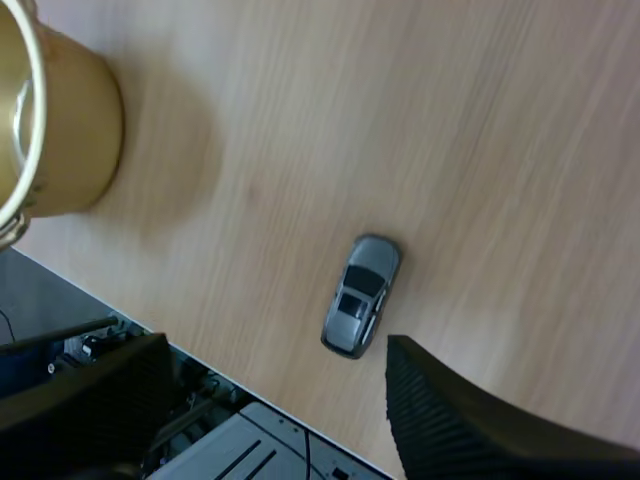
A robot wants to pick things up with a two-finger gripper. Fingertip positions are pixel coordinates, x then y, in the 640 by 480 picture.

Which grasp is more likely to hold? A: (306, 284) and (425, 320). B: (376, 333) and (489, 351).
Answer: A

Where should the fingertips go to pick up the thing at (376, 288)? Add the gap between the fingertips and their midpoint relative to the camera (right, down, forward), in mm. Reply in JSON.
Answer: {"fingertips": [[325, 278], [406, 312]], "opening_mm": 49, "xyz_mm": [23, 28, 212]}

